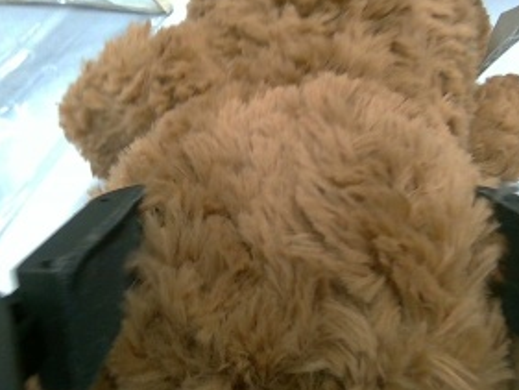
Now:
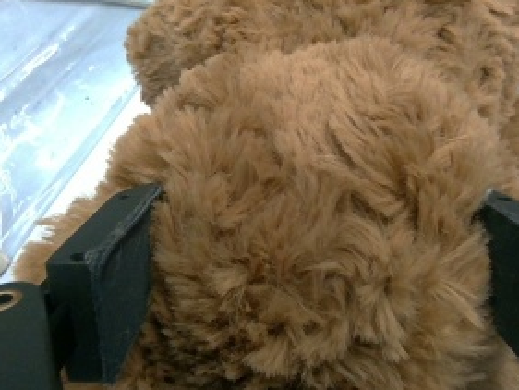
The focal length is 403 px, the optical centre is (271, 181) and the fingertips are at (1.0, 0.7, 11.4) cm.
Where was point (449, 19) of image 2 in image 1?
[397, 30]
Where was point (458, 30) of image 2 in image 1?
[408, 40]
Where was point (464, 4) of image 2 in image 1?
[406, 13]
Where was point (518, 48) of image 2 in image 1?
[465, 45]
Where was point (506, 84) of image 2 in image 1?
[465, 81]
